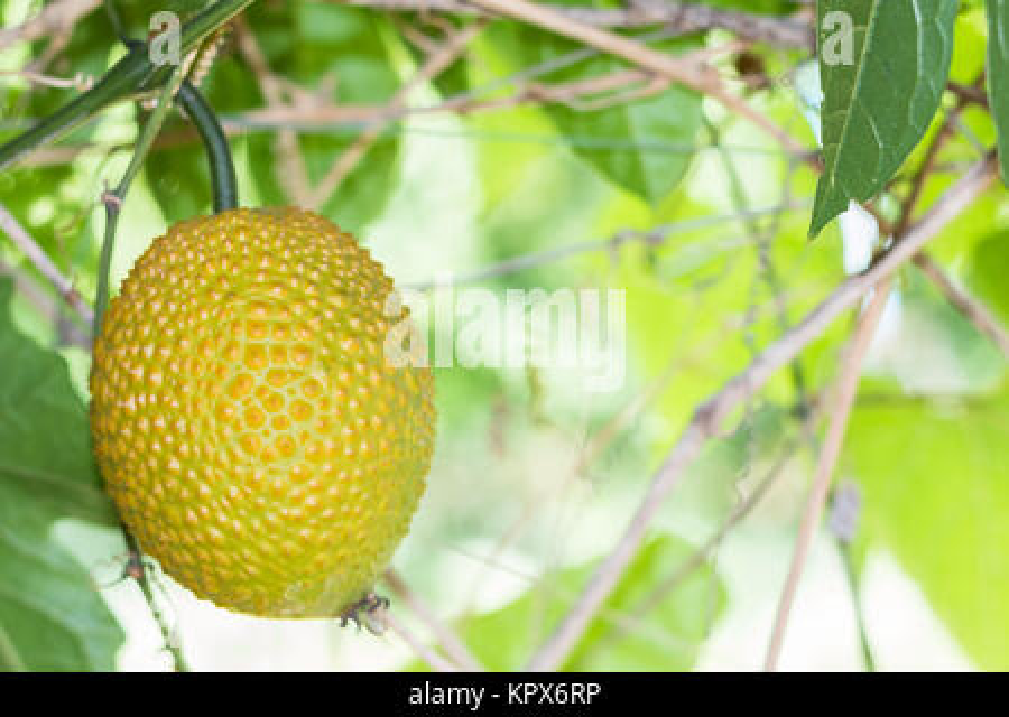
depth of the brown branch located at (x=741, y=393): 0.68 meters
grip width for the yellow green fruit located at (x=263, y=411): 0.10 meters
the dry branch located at (x=828, y=460) depth from viewpoint: 0.71 meters
more remote of the green leaf located at (x=613, y=621) and the yellow green fruit located at (x=263, y=411): the green leaf
